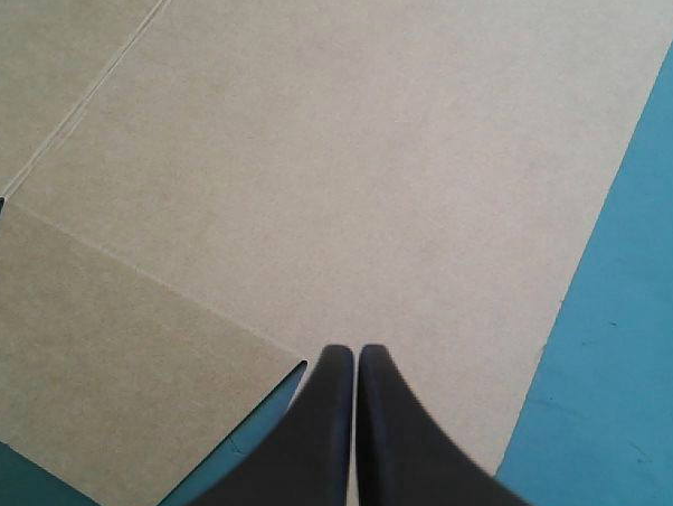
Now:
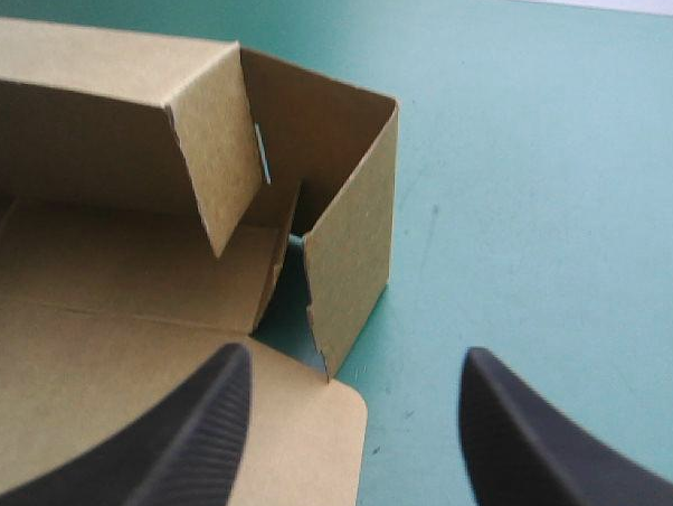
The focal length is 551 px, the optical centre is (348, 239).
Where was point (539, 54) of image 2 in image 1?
out of view
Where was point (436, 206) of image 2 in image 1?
out of view
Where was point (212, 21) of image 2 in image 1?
out of view
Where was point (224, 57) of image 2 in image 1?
out of view
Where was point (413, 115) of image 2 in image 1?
out of view
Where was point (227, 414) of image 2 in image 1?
on the gripper
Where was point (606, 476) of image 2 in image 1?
on the gripper
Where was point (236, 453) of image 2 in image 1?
on the gripper
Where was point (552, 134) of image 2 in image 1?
out of view
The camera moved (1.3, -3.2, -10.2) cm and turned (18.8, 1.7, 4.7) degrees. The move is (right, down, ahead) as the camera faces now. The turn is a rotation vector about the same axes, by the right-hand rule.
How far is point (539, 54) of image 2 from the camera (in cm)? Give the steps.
Match in image 1: out of view, so can't triangulate
Estimated depth ≈ 63.0 cm
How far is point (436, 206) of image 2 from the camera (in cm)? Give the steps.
Match in image 1: out of view, so can't triangulate
Estimated depth ≈ 49.6 cm
